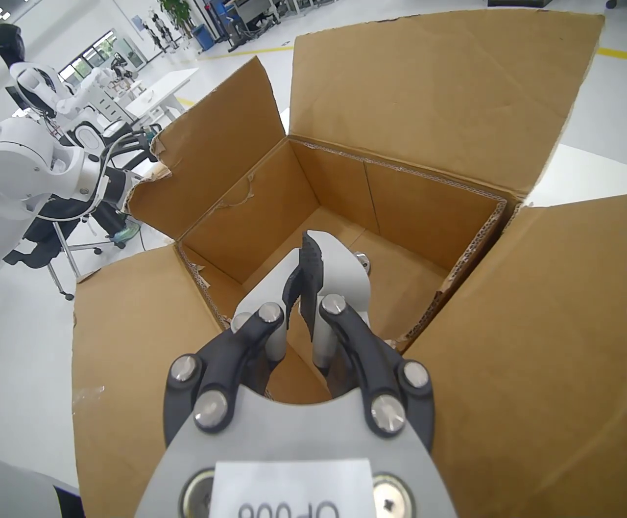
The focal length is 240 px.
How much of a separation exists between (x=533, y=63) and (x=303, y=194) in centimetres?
32.9

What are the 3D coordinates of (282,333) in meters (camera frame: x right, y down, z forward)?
(-0.008, 0.031, 0.086)

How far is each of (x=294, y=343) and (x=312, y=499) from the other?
0.312m

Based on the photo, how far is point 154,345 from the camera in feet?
0.612

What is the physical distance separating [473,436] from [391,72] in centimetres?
27.4

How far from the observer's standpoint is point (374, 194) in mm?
298

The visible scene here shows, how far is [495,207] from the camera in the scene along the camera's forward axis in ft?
0.584

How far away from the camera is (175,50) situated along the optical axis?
4701 mm

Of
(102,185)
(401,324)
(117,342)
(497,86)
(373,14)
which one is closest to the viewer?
(497,86)

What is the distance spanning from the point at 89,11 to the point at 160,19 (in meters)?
1.295

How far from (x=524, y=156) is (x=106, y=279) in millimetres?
406

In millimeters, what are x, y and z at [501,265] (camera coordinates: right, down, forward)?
(122, 10, 140)

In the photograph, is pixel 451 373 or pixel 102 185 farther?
pixel 102 185

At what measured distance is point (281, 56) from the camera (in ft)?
9.973

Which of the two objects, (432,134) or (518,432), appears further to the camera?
(432,134)

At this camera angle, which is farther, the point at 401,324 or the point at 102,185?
the point at 102,185

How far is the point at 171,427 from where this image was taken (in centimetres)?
5.7

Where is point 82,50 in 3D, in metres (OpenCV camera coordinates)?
(-4.228, -3.794, 3.958)

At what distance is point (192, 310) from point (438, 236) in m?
0.269

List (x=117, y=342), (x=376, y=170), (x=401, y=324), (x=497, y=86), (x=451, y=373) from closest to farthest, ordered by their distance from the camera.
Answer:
1. (x=451, y=373)
2. (x=497, y=86)
3. (x=117, y=342)
4. (x=376, y=170)
5. (x=401, y=324)

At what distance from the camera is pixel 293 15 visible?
4.004m

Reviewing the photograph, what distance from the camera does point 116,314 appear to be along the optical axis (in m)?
0.216

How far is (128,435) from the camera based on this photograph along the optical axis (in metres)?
0.138
